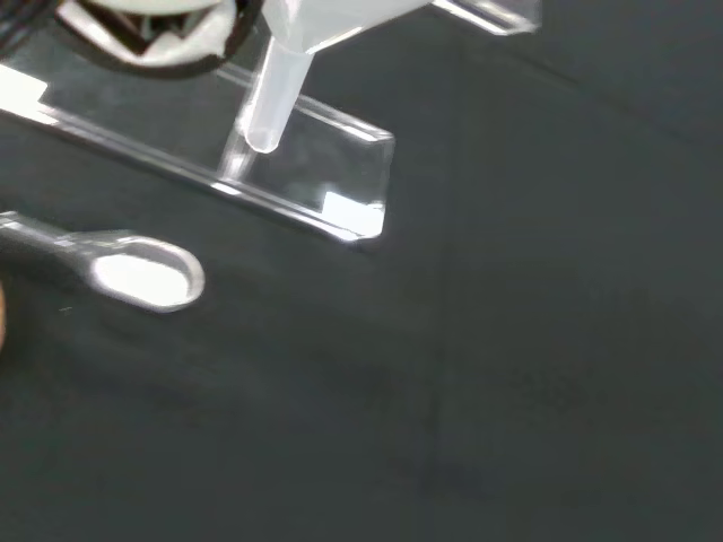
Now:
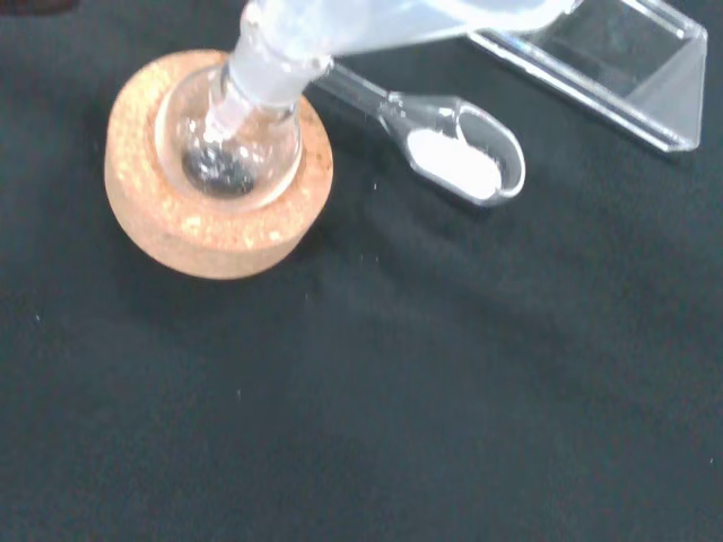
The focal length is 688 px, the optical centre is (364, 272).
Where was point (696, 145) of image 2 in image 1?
[379, 232]
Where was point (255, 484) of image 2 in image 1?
out of view
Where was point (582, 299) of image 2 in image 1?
[264, 376]
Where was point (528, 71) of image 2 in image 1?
[225, 192]
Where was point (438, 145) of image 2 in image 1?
[125, 267]
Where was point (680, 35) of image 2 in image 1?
[368, 142]
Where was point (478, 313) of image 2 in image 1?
[163, 402]
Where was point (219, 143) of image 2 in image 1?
out of view
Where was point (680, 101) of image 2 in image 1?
[364, 198]
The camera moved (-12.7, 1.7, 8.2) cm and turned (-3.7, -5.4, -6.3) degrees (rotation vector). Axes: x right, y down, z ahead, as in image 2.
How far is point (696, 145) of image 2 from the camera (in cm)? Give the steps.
In image 1: (379, 232)
Lens distortion: small
Without the rotation = (379, 232) rotated by (3.7, 5.4, 6.3) degrees = (451, 192)
Parallax in x = 451 - 696 = -245 px
Pixels from centre = 451 - 364 = 87 px
Depth = (focal length * move right - pixels from centre * move ahead) / parallax = (688 * (-12.7) - 87 * 8.2) / (-245) = (-8737.6 - 713.4) / (-245) = -9451 / (-245) = 38.6 cm
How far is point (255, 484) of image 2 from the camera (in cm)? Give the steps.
In image 1: out of view, so can't triangulate
Depth ~ 23.8 cm
